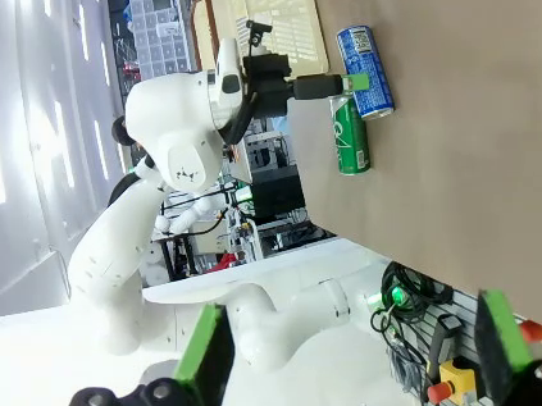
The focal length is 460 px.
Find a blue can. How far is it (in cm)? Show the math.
Pixel: (356, 41)
Edge pixels: (351, 26), (379, 116)
Apparent size = √((379 − 351)² + (116 − 26)²) = 94 px
Real size ≈ 13.4 cm
Depth = focal length × real size ÷ apparent size = 460 × 13.4 ÷ 94 = 65.6 cm
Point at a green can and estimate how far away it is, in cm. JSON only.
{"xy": [347, 147], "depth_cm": 73.5}
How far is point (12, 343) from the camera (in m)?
1.514
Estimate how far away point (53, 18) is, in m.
4.799
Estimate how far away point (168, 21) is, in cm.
578.7
